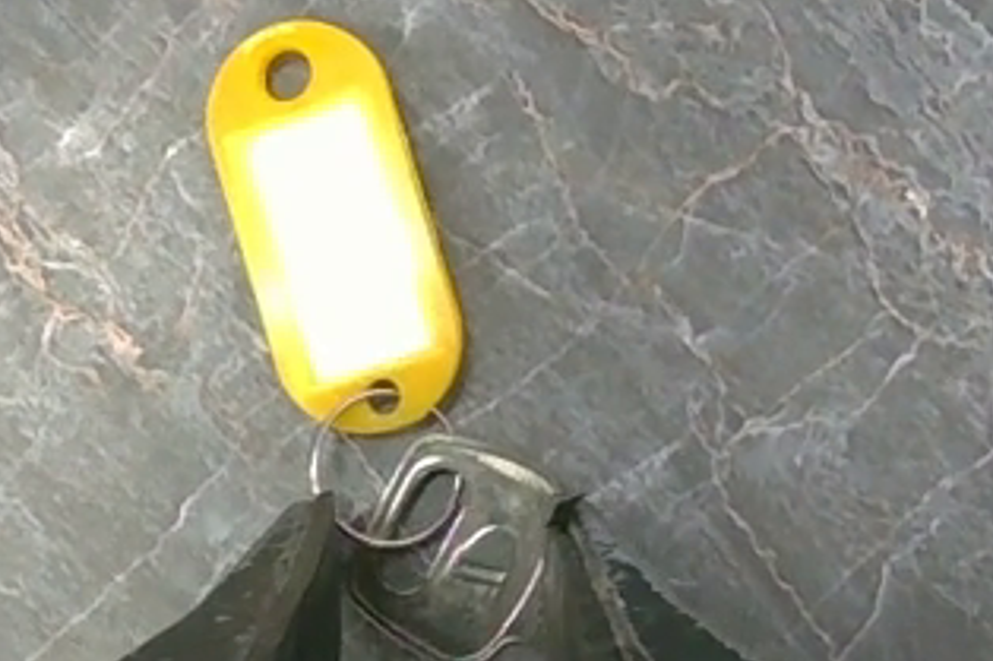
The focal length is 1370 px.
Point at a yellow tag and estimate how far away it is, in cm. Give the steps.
Location: (308, 134)
Edges: (274, 26), (394, 429)
Size in the image = sqrt((394 - 274)^2 + (429 - 26)^2) = 420 px
Actual size: about 4.8 cm
Depth = focal length * actual size / size in the image = 1370 * 4.8 / 420 = 15.7 cm
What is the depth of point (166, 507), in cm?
15.7
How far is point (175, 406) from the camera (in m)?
0.158
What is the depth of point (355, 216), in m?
0.153
